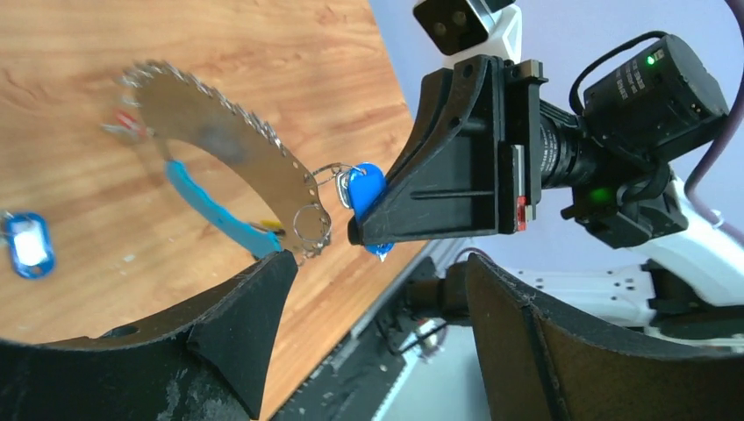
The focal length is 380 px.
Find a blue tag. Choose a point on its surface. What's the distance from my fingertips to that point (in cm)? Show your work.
Where the fingertips would meet: at (375, 258), depth ≈ 14.9 cm
Blue tag: at (26, 230), depth ≈ 26.8 cm
Forward = object depth − fingertip depth = 26.8 − 14.9 = 11.9 cm
Right of the fingertips ≈ -25.0 cm
Down from the fingertips ≈ -0.6 cm
Straight-line distance = √(forward² + right² + down²) = √(11.9² + (-25.0)² + (-0.6)²) = 27.7 cm
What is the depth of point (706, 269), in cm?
34.9
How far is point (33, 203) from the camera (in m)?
0.277
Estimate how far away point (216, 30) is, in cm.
43.6
